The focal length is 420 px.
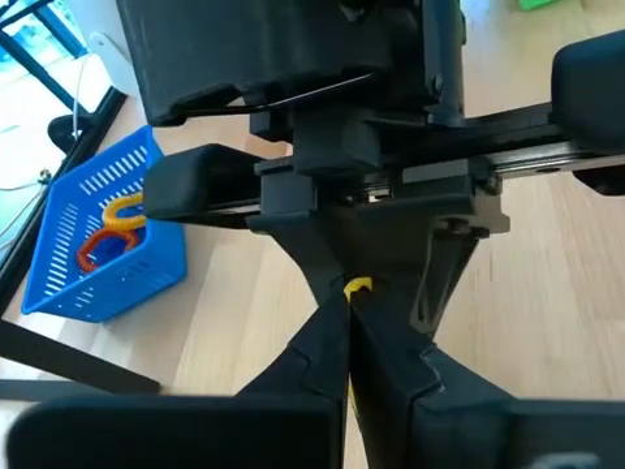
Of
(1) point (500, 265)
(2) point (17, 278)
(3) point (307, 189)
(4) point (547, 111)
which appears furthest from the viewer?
(2) point (17, 278)

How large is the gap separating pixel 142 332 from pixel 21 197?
2832mm

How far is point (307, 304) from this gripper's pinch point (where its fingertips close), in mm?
158

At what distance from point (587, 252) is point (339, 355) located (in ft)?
0.649

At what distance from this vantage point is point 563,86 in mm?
87

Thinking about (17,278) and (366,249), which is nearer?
(366,249)

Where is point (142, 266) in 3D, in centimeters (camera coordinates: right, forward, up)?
(-11.8, 28.9, -2.2)

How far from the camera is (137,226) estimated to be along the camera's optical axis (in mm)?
339

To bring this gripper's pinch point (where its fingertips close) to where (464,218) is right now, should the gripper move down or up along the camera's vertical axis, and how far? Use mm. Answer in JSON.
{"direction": "up", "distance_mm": 25}

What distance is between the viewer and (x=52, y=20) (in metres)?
2.934

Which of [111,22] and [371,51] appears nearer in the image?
[371,51]

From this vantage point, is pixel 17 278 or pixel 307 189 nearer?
pixel 307 189

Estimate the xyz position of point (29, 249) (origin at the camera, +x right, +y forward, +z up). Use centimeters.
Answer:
(-29.7, 43.4, -1.6)

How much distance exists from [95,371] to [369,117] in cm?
20.9

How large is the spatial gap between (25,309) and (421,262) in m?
0.286

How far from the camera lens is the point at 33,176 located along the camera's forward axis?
267.0 centimetres

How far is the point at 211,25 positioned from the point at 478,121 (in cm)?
7.2

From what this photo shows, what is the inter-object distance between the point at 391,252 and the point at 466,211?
2.6 cm

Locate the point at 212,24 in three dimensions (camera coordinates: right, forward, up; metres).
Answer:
(-0.020, 0.084, 0.042)

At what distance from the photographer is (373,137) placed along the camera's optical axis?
4.52 inches

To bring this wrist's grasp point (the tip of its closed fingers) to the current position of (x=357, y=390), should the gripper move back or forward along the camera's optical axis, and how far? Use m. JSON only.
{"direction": "back", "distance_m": 0.020}

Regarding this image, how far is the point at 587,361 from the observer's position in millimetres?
188

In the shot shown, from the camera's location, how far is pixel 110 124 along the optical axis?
0.547 m

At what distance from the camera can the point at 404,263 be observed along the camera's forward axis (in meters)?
0.125

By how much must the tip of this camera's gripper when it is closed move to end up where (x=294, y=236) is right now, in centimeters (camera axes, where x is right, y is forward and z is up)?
(-1.4, 2.4, 2.0)

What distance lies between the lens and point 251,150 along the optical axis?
0.388m

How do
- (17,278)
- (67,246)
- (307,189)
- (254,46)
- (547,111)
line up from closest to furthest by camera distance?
1. (254,46)
2. (547,111)
3. (307,189)
4. (67,246)
5. (17,278)
